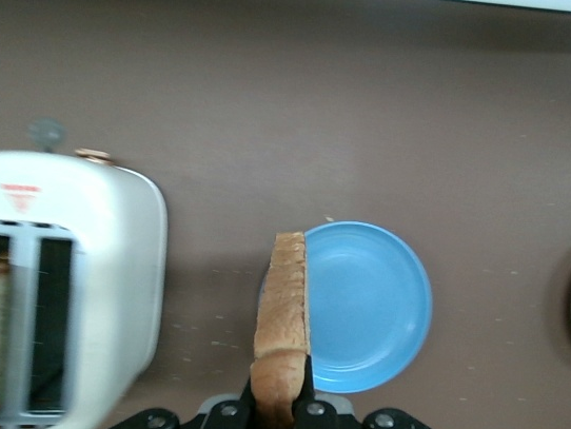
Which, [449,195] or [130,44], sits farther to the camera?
[449,195]

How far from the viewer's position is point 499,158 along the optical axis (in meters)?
0.499

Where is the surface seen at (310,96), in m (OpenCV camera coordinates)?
(0.029, -0.137, 0.476)

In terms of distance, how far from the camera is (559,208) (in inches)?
20.00

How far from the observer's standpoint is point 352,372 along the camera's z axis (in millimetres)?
474

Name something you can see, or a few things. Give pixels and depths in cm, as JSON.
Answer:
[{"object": "blue plate", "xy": [389, 304], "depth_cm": 48.1}]

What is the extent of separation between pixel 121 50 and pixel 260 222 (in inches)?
9.49

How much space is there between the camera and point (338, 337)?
18.81 inches

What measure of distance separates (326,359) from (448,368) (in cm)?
16.0

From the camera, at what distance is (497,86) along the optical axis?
497mm

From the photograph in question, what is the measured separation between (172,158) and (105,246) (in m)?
0.180

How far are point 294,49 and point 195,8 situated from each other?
11.7 centimetres

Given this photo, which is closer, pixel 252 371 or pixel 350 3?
pixel 252 371

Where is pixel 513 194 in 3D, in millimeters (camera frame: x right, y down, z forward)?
(290, -25, 502)

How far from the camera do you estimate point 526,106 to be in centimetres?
50.1

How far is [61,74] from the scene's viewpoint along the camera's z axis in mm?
450

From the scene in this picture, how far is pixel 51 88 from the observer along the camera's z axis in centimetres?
44.9

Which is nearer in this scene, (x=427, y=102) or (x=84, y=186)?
(x=84, y=186)
